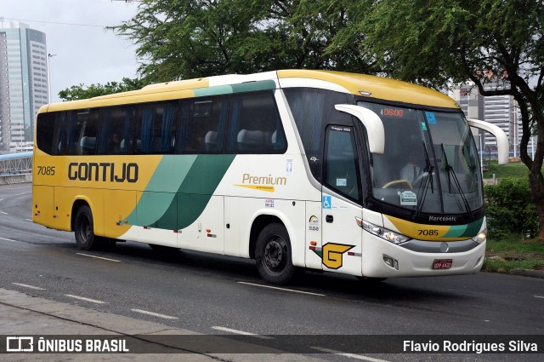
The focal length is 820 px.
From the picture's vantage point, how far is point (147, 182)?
55.4ft

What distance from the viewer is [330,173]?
1270cm

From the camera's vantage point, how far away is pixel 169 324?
9.92m

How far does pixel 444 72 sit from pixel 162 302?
11.6 m

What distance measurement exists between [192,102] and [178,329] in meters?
7.41

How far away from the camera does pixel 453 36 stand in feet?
59.5

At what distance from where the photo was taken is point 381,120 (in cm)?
1202

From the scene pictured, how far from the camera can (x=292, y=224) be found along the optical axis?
1330 centimetres

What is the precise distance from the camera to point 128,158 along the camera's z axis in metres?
17.5

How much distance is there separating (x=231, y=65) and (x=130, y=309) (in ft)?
59.9

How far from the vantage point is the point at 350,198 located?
485 inches

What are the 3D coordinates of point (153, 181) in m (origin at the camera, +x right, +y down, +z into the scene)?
(-2.41, 0.02, 16.67)

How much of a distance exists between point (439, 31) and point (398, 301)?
708 centimetres

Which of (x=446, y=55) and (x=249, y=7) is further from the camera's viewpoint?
(x=249, y=7)

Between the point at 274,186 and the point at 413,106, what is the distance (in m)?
2.63

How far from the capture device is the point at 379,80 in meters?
13.4

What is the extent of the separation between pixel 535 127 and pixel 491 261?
641 cm

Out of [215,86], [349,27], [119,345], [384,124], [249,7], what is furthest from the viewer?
[249,7]

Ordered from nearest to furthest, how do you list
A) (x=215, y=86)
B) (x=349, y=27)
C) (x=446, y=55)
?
1. (x=215, y=86)
2. (x=446, y=55)
3. (x=349, y=27)

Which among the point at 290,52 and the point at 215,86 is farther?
the point at 290,52

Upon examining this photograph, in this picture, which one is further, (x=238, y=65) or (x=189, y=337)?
(x=238, y=65)

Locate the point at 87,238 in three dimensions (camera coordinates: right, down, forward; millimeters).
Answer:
(-4299, 1350, 19188)

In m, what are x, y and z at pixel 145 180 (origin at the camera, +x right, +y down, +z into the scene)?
(-2.60, -0.02, 16.91)
